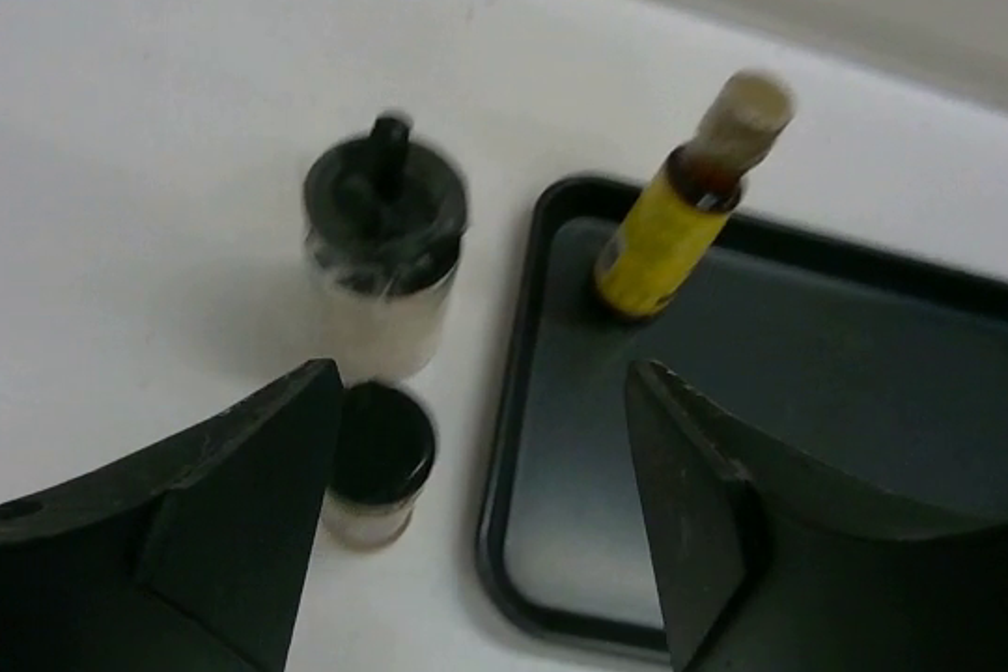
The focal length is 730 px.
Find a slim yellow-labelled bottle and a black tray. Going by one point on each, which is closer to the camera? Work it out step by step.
Slim yellow-labelled bottle: at (680, 211), depth ≈ 30.7 cm
Black tray: at (951, 387), depth ≈ 41.1 cm
Depths: 30.7 < 41.1
Answer: slim yellow-labelled bottle
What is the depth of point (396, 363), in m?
0.332
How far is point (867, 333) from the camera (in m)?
0.417
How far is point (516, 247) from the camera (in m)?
0.400
